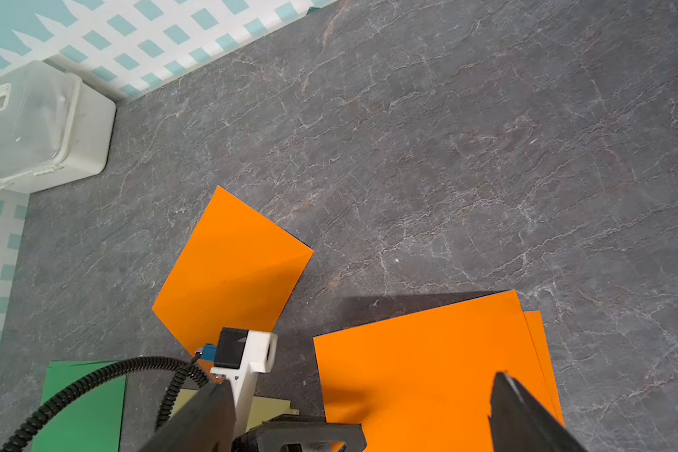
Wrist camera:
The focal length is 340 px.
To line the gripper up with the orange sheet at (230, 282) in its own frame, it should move 164 mm to the left and 175 mm down.
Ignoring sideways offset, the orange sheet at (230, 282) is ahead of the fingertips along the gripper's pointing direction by 294 mm.
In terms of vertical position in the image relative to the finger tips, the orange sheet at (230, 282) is further up.
